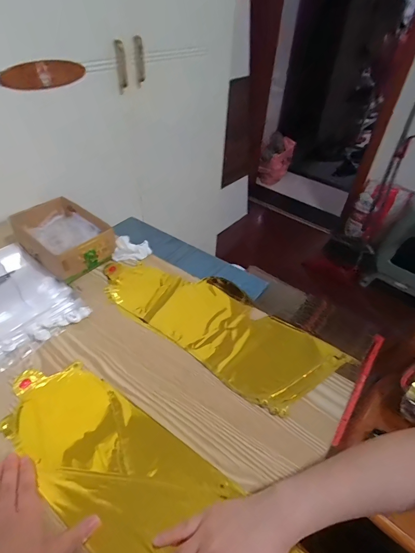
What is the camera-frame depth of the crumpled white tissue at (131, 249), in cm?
65.9
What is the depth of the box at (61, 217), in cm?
64.1
